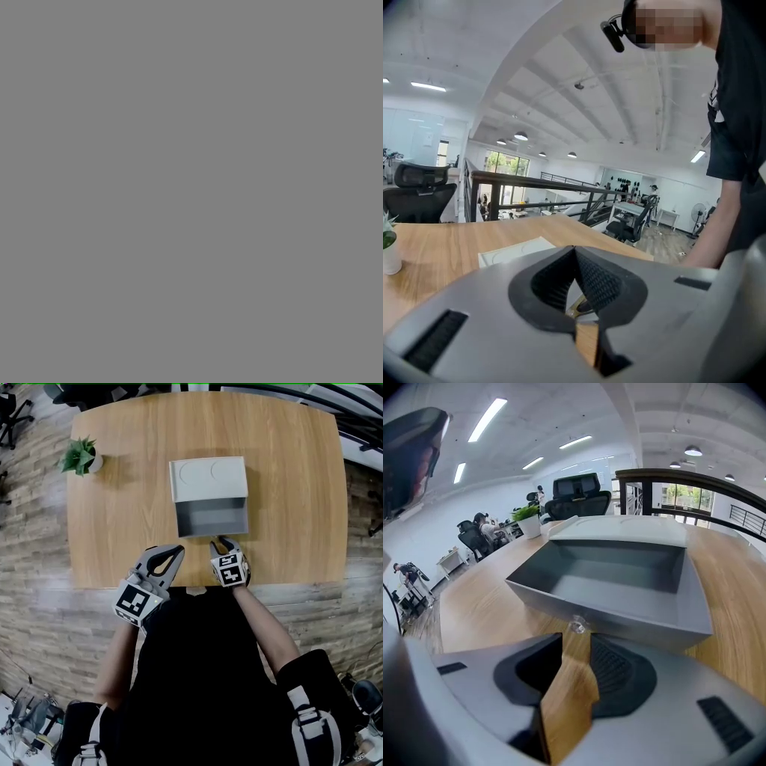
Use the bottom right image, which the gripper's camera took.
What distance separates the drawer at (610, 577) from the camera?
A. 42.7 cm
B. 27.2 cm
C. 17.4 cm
C

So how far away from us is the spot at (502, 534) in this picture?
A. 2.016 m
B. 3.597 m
A

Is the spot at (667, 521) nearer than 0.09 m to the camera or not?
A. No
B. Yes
A

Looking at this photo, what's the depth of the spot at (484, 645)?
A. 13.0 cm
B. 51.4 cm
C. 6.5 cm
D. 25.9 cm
A

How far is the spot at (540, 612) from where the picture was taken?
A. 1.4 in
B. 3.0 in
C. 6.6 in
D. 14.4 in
C

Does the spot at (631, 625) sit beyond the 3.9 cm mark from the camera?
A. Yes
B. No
A

